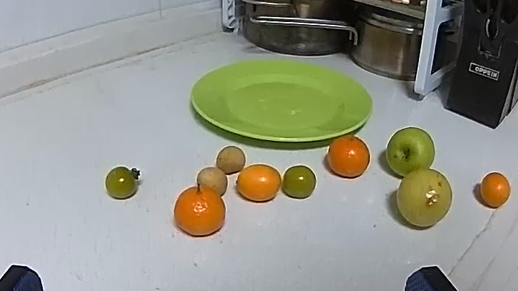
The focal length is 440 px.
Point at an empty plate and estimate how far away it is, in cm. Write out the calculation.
Position in the image: (280, 104)
Opposite edges: (189, 98), (372, 103)
Span in pixels = √((372 − 189)² + (103 − 98)²) = 183 px
Real span ≈ 22.0 cm
Depth = focal length × real span / span in pixels = 440 × 22.0 / 183 = 52.9 cm
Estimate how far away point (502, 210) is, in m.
0.362
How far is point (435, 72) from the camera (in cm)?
57.6
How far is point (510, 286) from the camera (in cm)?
28.3
